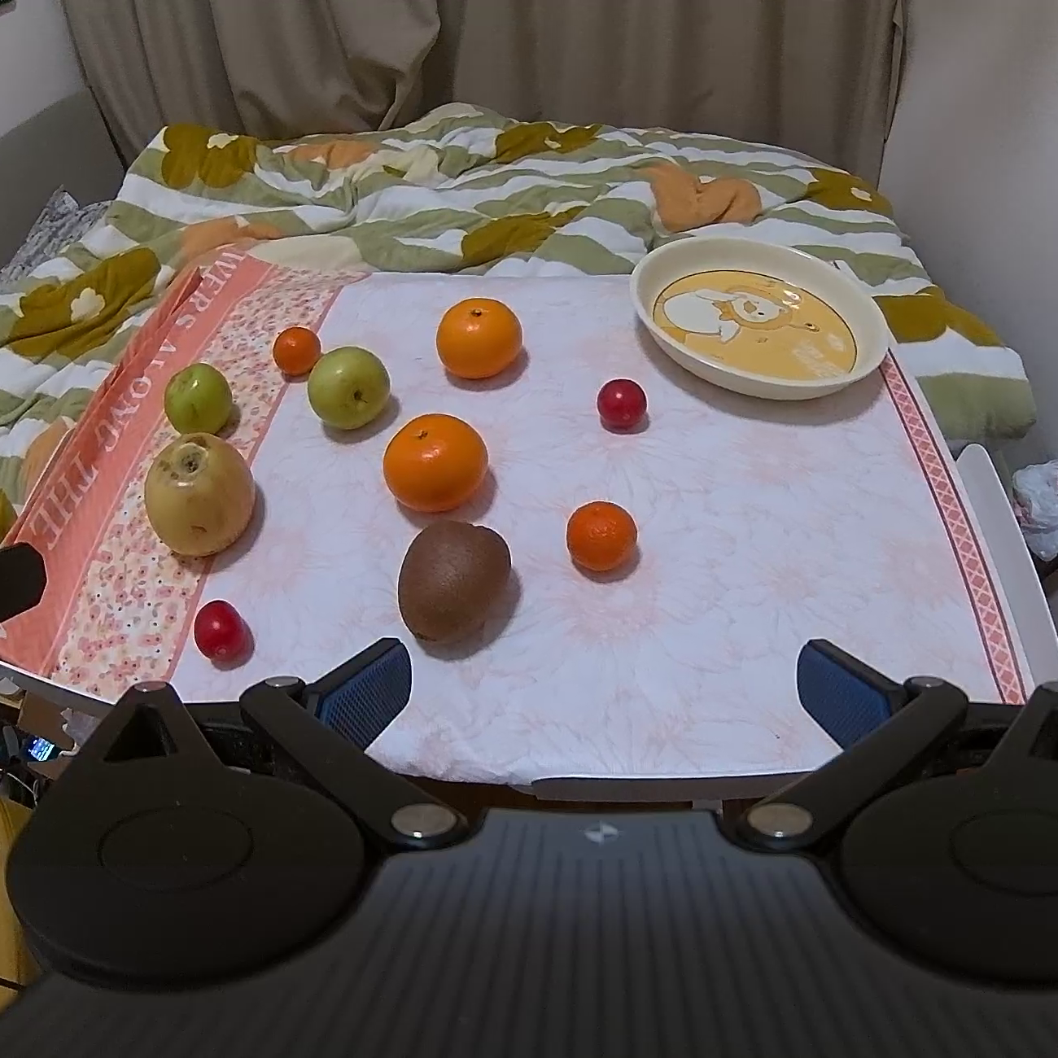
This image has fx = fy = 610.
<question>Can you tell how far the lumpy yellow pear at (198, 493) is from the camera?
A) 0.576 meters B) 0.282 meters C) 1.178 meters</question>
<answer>B</answer>
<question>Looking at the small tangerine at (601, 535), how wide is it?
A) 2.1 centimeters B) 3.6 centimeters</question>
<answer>B</answer>
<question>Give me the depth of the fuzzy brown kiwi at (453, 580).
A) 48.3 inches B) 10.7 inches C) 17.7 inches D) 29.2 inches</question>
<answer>B</answer>
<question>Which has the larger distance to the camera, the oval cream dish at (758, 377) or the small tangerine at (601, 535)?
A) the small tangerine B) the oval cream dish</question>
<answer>B</answer>
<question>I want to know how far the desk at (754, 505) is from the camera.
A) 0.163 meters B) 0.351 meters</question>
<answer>B</answer>
